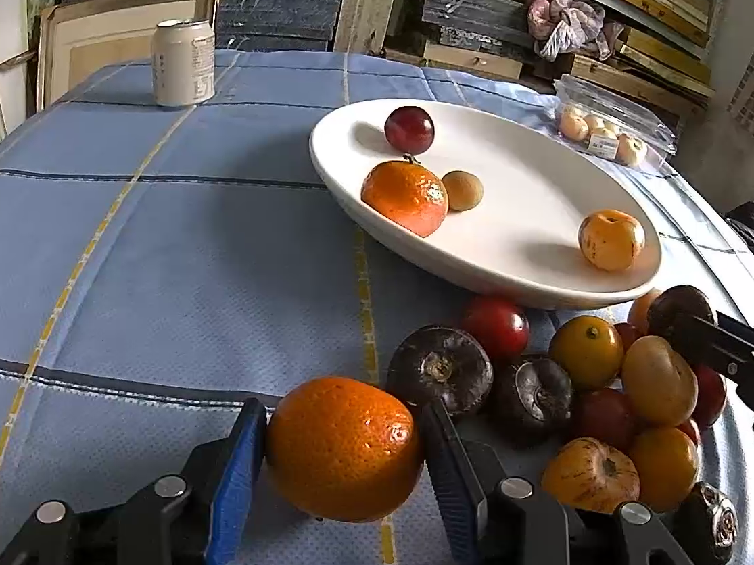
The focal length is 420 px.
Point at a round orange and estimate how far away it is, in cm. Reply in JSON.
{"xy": [343, 448], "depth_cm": 10.3}
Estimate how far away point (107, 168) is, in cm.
26.8
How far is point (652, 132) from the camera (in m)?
0.409
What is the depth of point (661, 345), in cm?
14.5
